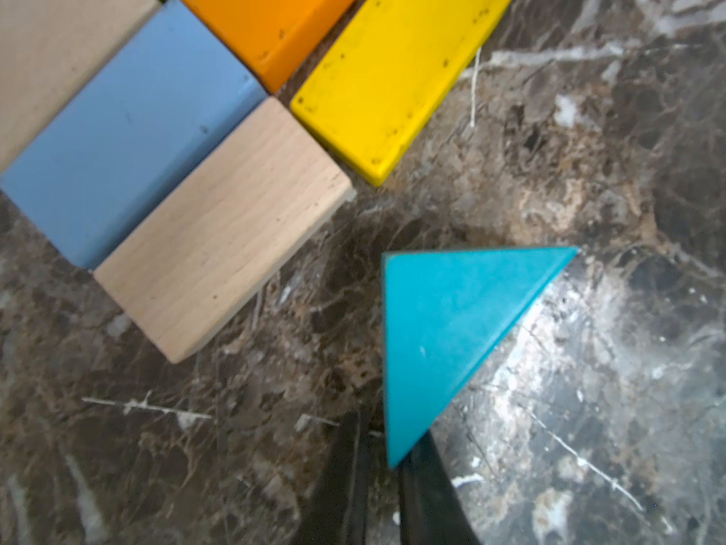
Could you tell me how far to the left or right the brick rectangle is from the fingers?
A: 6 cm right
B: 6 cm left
B
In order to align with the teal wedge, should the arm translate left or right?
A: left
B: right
B
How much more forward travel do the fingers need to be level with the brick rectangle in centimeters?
2 cm
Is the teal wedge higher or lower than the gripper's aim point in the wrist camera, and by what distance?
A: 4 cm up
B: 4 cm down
A
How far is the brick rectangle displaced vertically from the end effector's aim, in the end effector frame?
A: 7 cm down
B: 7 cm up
B
